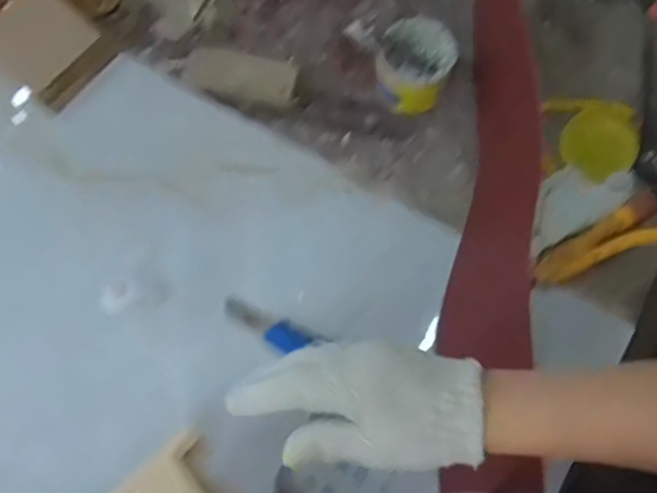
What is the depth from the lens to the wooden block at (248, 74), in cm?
66.4
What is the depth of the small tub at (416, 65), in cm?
64.6
